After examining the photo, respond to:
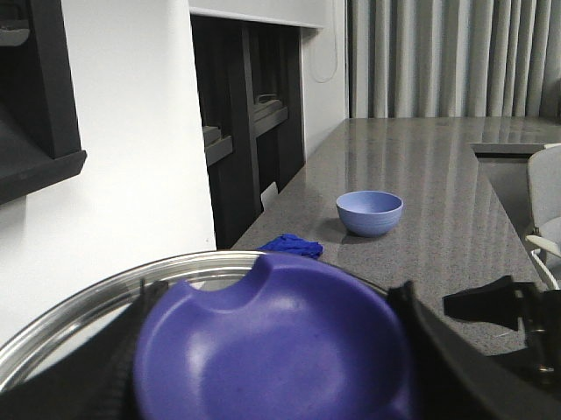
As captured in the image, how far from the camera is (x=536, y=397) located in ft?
0.230

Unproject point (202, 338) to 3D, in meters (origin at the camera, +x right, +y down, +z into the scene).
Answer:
(-0.017, 0.032, 0.094)

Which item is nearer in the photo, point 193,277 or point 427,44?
point 193,277

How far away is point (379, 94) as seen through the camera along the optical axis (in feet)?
8.272

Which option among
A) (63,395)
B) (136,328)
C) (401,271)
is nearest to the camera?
(63,395)

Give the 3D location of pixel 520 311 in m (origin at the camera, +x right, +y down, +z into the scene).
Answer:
(0.233, 0.117, 0.425)

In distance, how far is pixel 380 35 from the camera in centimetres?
239.5

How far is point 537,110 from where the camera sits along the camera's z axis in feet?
7.650

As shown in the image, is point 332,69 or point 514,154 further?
point 332,69

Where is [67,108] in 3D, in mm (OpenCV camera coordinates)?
(-190, -74, 387)

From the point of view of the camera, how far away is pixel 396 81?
97.40 inches

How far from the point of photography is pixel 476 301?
0.444 meters

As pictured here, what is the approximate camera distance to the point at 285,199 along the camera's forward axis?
48.48 inches

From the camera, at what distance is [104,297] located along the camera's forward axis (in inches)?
7.34

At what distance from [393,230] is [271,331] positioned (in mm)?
930

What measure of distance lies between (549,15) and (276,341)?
103.97 inches

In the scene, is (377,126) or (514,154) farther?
(377,126)

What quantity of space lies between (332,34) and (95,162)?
2.147 m

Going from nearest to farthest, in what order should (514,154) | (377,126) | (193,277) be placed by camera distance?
(193,277) → (514,154) → (377,126)

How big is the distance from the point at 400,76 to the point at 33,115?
2.326 metres

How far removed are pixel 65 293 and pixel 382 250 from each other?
61.2 centimetres

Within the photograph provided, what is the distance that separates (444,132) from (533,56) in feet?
2.365

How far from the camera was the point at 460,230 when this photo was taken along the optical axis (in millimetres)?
971
